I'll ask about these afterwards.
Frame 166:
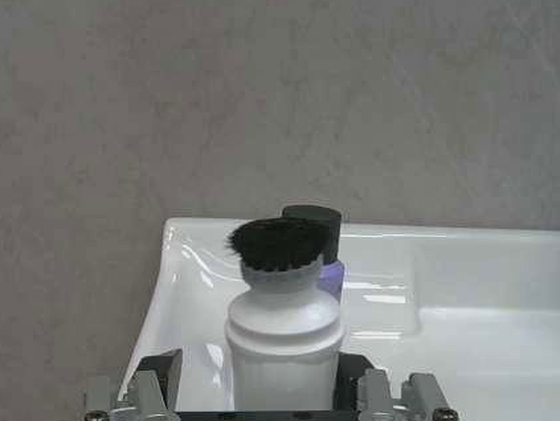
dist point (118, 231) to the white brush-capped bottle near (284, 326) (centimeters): 31.2
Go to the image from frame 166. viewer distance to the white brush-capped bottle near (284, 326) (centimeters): 18.6
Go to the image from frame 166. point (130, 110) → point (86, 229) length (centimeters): 11.4
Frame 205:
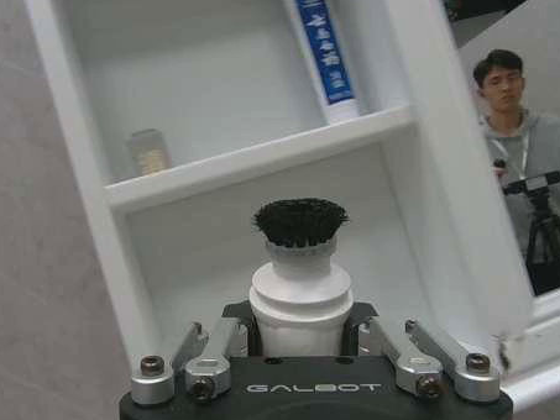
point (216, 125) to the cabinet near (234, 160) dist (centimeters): 10.1
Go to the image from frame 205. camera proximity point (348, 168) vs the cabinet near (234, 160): cabinet near (234, 160)
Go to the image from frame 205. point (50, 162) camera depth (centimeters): 42.3
